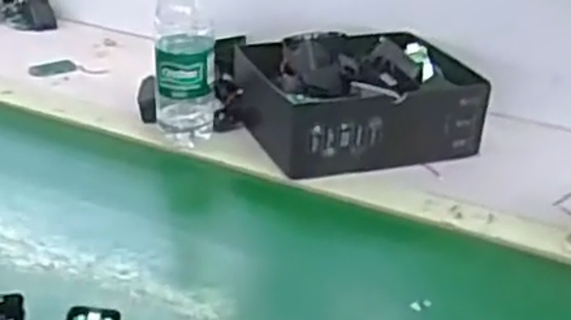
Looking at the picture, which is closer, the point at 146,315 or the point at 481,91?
the point at 146,315

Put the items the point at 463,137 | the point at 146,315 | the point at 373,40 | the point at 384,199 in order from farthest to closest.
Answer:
the point at 373,40 > the point at 463,137 > the point at 384,199 > the point at 146,315

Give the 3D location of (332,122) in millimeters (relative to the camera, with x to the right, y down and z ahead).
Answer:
(49, -39, 831)

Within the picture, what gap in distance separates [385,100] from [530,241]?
204 mm

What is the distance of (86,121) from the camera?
3.099 ft

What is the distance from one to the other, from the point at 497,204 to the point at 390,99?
16.5 centimetres

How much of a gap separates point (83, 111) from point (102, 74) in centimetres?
10.0

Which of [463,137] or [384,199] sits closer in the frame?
[384,199]

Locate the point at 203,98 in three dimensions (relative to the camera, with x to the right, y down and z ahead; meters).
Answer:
(-0.097, -0.073, 0.918)

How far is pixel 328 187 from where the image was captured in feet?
2.74

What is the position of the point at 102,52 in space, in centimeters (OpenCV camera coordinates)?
(-26.7, -15.6, 112.3)

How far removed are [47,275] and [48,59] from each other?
48.8cm

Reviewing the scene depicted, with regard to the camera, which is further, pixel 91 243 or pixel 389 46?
pixel 389 46

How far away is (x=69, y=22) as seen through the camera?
1226 mm

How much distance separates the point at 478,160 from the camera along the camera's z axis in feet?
3.02

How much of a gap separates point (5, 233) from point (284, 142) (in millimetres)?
301

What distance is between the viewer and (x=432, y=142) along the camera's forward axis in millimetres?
892

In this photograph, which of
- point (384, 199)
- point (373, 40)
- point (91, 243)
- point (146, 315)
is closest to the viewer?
point (146, 315)

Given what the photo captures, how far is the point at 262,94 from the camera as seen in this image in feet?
2.91

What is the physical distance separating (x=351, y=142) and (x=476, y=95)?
155 millimetres

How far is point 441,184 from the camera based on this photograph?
86.9cm

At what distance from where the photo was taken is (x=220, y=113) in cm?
93.8

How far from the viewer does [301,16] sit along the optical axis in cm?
114.4
